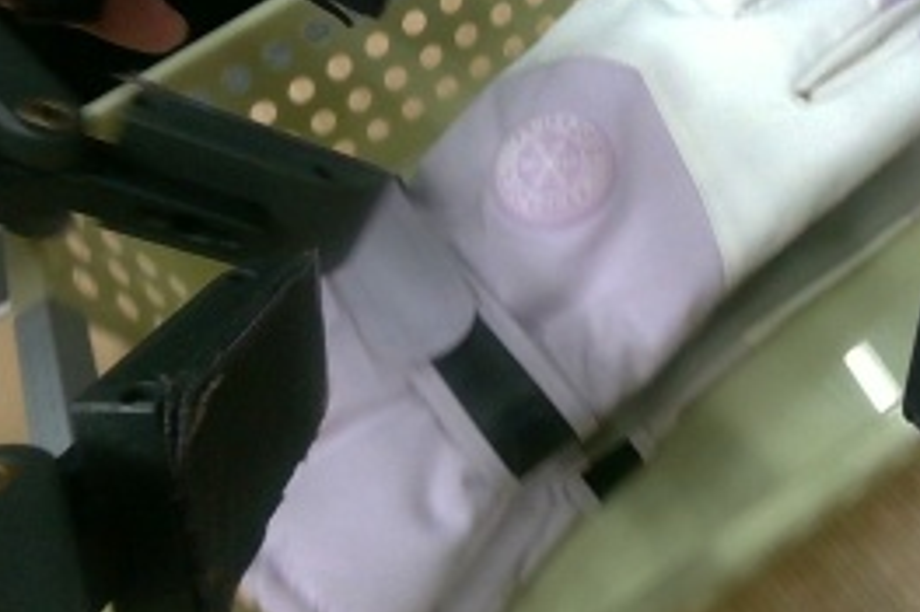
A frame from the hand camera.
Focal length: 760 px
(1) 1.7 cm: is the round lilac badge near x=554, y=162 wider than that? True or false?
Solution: true
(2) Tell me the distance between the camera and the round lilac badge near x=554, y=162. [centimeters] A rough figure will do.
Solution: 18 cm
